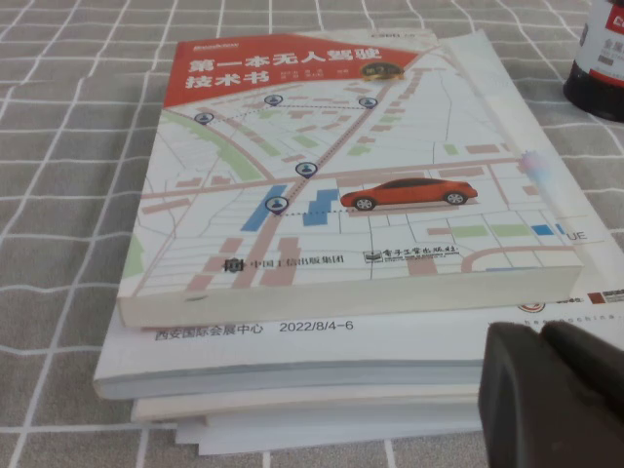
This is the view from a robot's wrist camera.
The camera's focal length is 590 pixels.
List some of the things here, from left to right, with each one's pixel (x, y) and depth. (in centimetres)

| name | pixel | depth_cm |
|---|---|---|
| white magazine | [133, 363] | 21.8 |
| white magazine | [183, 407] | 22.1 |
| white magazine | [275, 430] | 24.0 |
| red and white book | [359, 173] | 27.7 |
| black and red bottle | [595, 84] | 44.2 |

